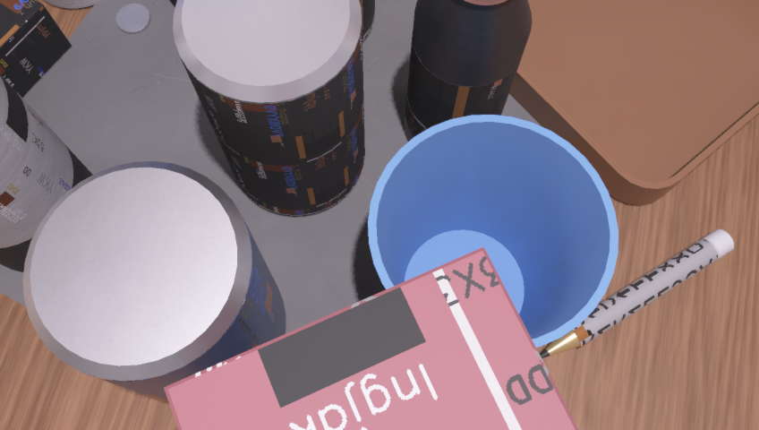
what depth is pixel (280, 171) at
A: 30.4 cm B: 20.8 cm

A: 30.4 cm

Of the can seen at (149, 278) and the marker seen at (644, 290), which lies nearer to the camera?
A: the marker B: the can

B: the can

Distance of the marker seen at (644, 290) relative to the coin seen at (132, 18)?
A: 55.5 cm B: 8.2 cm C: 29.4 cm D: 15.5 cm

C: 29.4 cm

